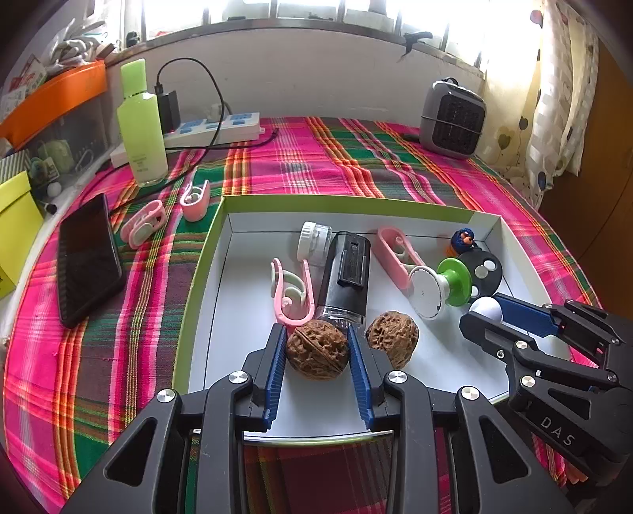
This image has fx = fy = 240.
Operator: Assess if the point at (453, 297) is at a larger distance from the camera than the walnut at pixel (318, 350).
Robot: Yes.
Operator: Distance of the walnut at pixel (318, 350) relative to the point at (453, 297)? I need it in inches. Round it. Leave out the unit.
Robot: 4
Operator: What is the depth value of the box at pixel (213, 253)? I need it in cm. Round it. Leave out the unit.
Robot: 14
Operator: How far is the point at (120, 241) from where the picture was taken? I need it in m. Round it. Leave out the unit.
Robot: 0.17
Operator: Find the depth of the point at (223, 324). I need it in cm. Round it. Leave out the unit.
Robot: 13
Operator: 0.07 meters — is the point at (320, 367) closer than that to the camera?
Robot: No.
